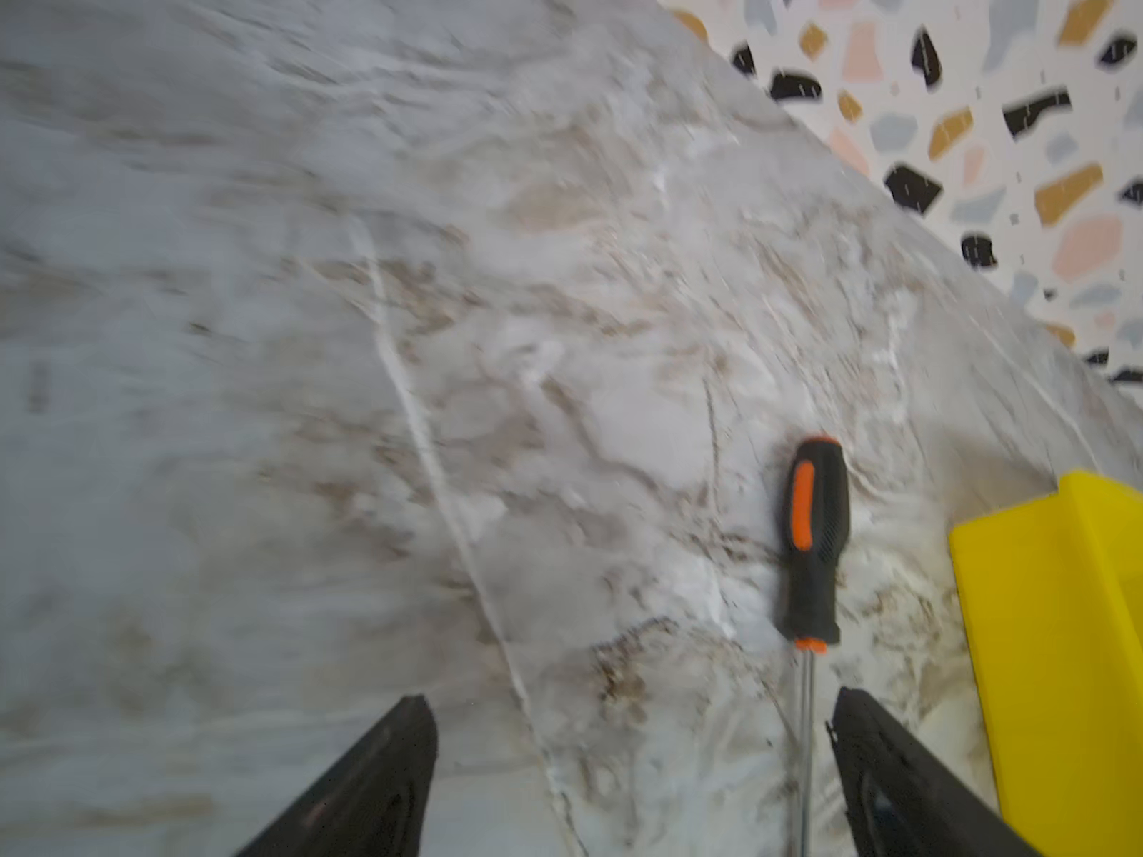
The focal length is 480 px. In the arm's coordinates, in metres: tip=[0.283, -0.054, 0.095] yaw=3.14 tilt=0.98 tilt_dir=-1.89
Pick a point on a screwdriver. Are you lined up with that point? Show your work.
Screwdriver: pixel (819, 492)
Spot straight below the gripper: (523, 714)
Gap right in the picture ≈ 0.127 m
Gap up in the picture ≈ 0.086 m
Picture right, in the arm's axes = (cos(yaw), sin(yaw)) = (cos(3.14), sin(3.14)) = (-1.000, 0.002)
Picture up, in the arm's axes = (-sin(yaw), cos(yaw)) = (-0.002, -1.000)
Move = gap right * picture right + gap up * picture up = 0.127 * (-1.000, 0.002) + 0.086 * (-0.002, -1.000) = (-0.127, -0.086) m
Target = tip + move = (0.283, -0.054) + (-0.127, -0.086) = (0.156, -0.140) m
Length of the move = sqrt((-0.127)^2 + (-0.086)^2) = 0.153 m
Lined up (within 0.02 m)? 0.153 >= 0.02, so no
